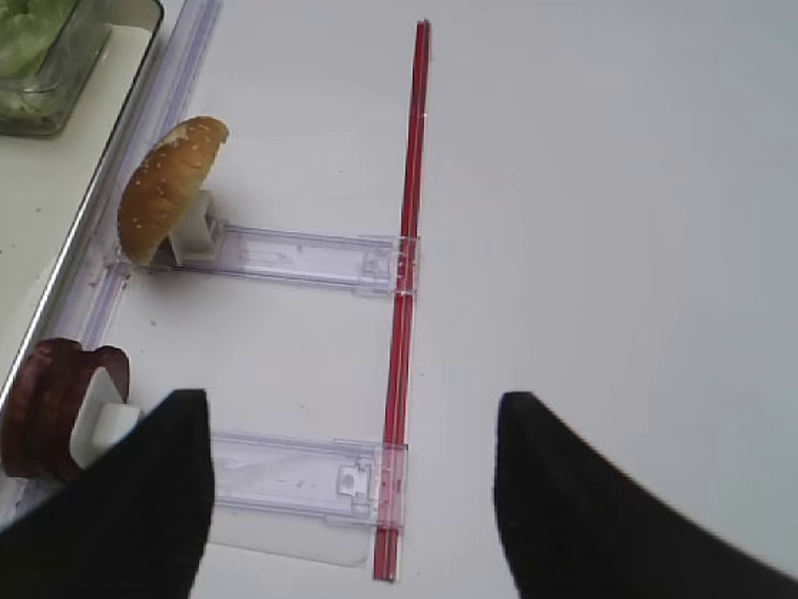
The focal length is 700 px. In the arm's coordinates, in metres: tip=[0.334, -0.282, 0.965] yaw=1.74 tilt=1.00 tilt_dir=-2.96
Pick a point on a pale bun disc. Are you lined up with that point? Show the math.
Pale bun disc: at (161, 188)
Spot straight below the gripper: below the image
Offset right in the image ≈ -0.095 m
Offset up in the image ≈ 0.181 m
Image right, in the arm's axes = (cos(yaw), sin(yaw)) = (cos(1.74), sin(1.74)) = (-0.168, 0.986)
Image up, in the arm's axes = (-sin(yaw), cos(yaw)) = (-0.986, -0.168)
Move = offset right × image right + offset up × image up = -0.095 × (-0.168, 0.986) + 0.181 × (-0.986, -0.168) = (-0.163, -0.124) m
New position = tip + move = (0.334, -0.282) + (-0.163, -0.124) = (0.171, -0.406) m
Length of the move = √((-0.163)² + (-0.124)²) = 0.205 m
Lined up (within 0.02 m)? 0.205 ≥ 0.02, so no
